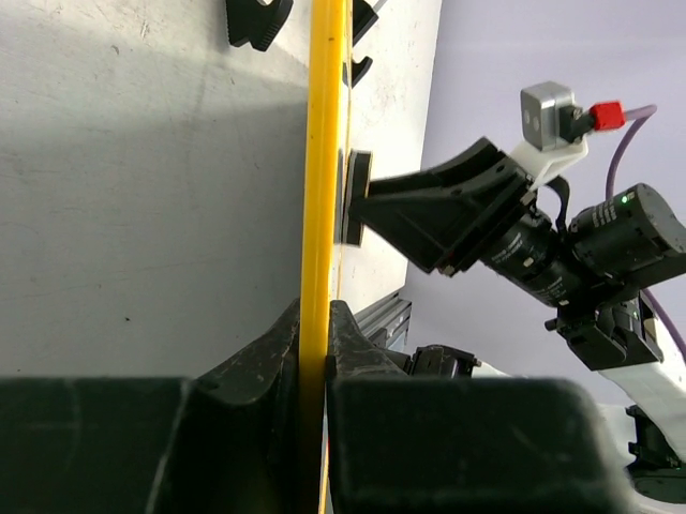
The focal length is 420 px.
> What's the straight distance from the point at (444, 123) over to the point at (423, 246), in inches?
Roughly 22.2 inches in a straight line.
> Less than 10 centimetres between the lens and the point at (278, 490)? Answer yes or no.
yes
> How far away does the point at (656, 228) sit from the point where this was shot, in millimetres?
277 millimetres or so.
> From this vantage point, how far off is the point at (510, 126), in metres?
0.767 metres from the camera.
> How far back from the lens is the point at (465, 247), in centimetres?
Its depth is about 31.8 centimetres.
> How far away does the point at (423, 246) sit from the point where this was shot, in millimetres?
323 millimetres, roughly.
